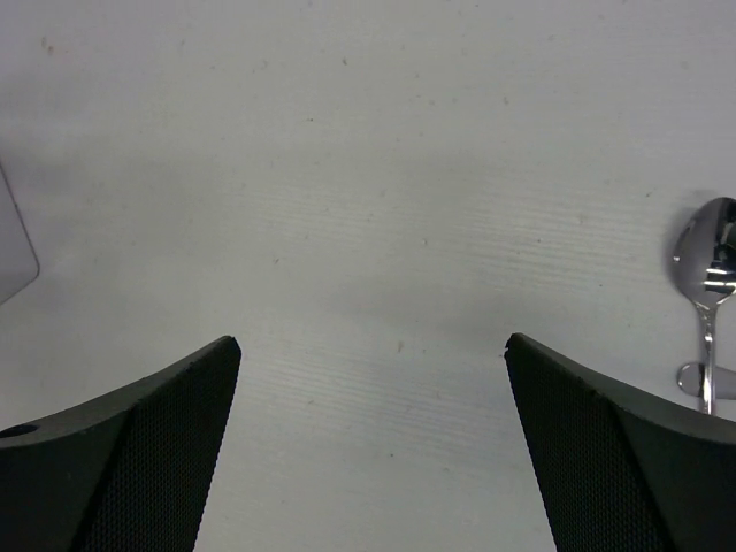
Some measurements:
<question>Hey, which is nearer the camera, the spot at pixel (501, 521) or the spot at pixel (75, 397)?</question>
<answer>The spot at pixel (501, 521)</answer>
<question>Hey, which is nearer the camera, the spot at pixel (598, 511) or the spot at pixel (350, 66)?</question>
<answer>The spot at pixel (598, 511)</answer>
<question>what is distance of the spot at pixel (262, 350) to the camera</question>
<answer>About 30.8 cm</answer>
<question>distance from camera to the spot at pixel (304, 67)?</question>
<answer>About 29.9 cm</answer>
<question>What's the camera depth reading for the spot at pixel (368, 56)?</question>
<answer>About 28.6 cm</answer>
